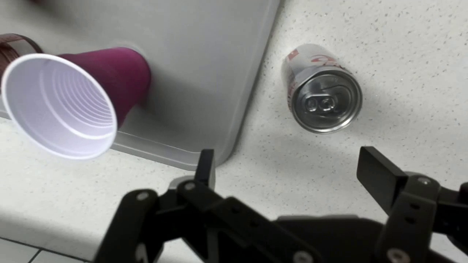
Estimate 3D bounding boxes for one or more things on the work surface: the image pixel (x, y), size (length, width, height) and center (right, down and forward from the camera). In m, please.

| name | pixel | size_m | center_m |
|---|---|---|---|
| silver soda can | [324, 97] | [0.052, 0.049, 0.112] | [0.073, -0.049, 0.246] |

